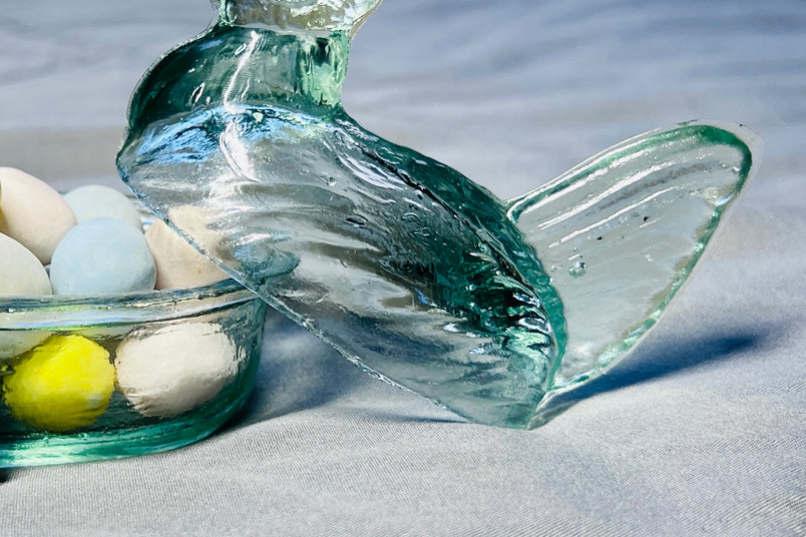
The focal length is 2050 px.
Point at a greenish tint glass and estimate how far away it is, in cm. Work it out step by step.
Position in the image: (390, 200)
Opposite edges: (175, 49), (639, 337)
Size in pixels = sqrt((639 - 175)**2 + (337 - 49)**2) = 546 px
Physical size ~ 8.8 cm
Distance = focal length * physical size / size in pixels = 2050 * 8.8 / 546 = 33.0 cm
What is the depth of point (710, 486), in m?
0.305
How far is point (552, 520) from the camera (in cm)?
29.2
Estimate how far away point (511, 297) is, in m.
0.327
